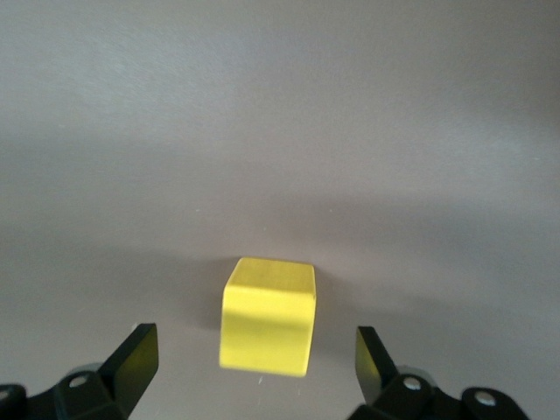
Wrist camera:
> Please estimate the fingertips' distance from the block. (Unit: centimetres) A rough figure will do.
2 centimeters
